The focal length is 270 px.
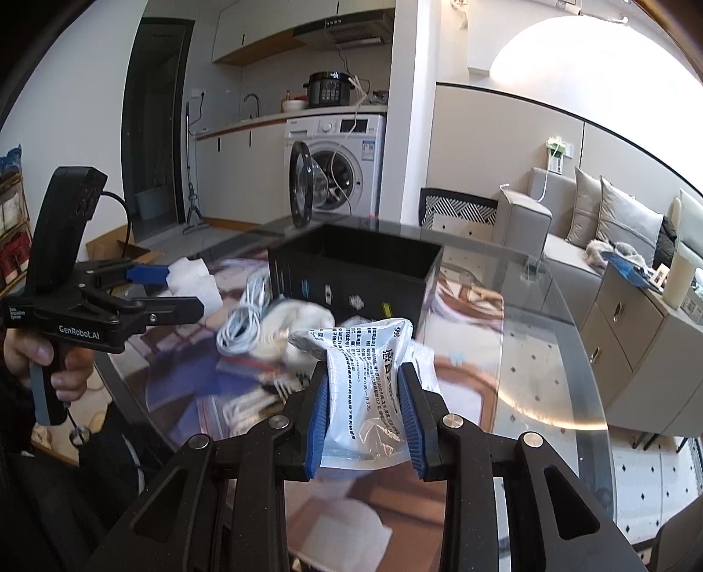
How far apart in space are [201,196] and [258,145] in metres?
0.91

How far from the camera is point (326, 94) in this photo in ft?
4.00

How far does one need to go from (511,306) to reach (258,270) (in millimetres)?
392

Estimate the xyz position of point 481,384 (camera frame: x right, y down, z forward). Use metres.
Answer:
(0.108, 0.073, 0.226)

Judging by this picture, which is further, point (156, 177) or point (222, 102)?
point (156, 177)

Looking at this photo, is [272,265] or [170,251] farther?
[170,251]

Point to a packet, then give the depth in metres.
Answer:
(365, 387), 0.116 metres

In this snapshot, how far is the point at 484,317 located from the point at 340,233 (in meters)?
0.23

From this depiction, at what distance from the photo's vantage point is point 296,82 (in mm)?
1659

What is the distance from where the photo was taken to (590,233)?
1074mm

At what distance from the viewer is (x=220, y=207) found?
78.85 inches

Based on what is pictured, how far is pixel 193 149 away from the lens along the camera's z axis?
177.8 cm

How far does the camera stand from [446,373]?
23.9 cm

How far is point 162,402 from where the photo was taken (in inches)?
6.93

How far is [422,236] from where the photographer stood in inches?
24.95

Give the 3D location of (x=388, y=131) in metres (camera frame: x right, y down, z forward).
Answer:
(0.119, -0.880, 1.167)

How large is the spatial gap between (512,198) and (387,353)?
1.22 meters

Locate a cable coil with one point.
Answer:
(246, 321)

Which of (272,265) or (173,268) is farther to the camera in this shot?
(272,265)
